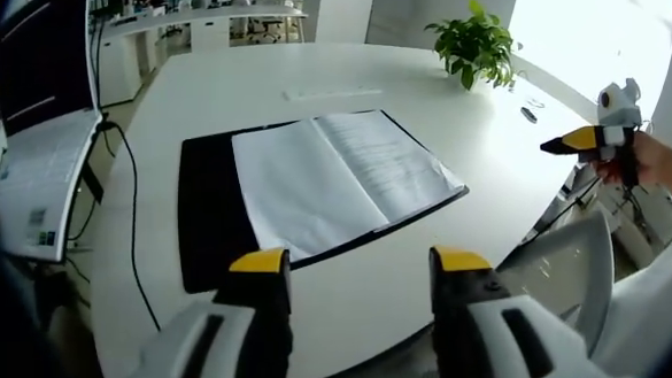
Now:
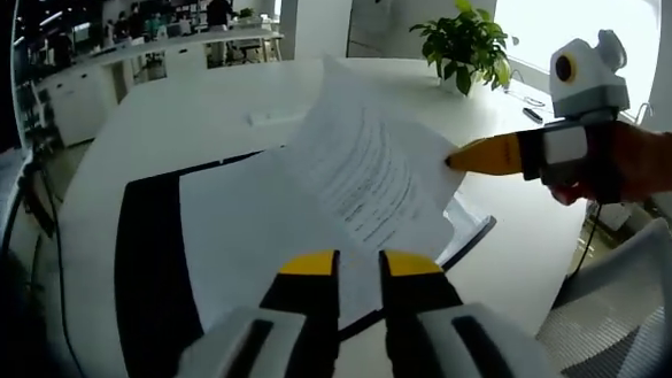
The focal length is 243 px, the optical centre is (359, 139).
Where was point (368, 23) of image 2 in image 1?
[389, 8]
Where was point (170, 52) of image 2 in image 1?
[196, 24]
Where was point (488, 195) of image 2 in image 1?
[472, 171]
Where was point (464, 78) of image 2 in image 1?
[468, 75]
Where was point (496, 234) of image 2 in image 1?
[469, 199]
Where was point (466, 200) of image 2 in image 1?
[450, 172]
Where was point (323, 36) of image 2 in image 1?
[345, 17]
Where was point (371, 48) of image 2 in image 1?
[391, 33]
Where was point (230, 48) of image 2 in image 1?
[252, 22]
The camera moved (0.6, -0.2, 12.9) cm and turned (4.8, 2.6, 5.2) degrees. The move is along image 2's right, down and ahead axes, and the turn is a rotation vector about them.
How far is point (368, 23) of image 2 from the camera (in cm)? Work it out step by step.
Same point in image 1: (389, 8)
Lens distortion: too large to triangulate
Depth ≈ 327.4 cm
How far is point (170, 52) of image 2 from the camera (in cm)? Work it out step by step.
Same point in image 1: (196, 24)
Lens distortion: too large to triangulate
Depth ≈ 158.6 cm
